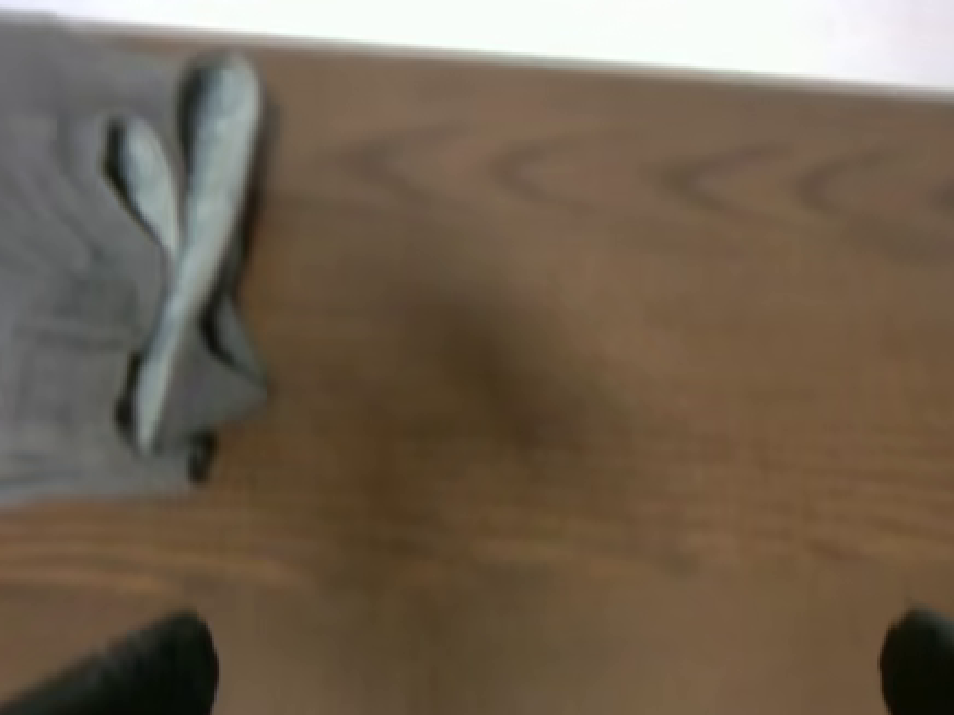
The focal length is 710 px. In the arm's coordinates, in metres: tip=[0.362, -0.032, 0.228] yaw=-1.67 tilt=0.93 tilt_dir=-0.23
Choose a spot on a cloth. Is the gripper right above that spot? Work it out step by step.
Cloth: pixel (53, 368)
Going straight down, the gripper lands at: (454, 712)
Offset right in the image ≈ -0.178 m
Offset up in the image ≈ 0.126 m
Image right, in the arm's axes = (cos(yaw), sin(yaw)) = (cos(-1.67), sin(-1.67)) = (-0.099, -0.995)
Image up, in the arm's axes = (-sin(yaw), cos(yaw)) = (0.995, -0.099)
Move = offset right · image right + offset up · image up = -0.178 · (-0.099, -0.995) + 0.126 · (0.995, -0.099) = (0.143, 0.165) m
Target = tip + move = (0.362, -0.032) + (0.143, 0.165) = (0.505, 0.133) m
Length of the move = √(0.143² + 0.165²) = 0.218 m
Lined up (within 0.02 m)? 0.218 ≥ 0.02, so no
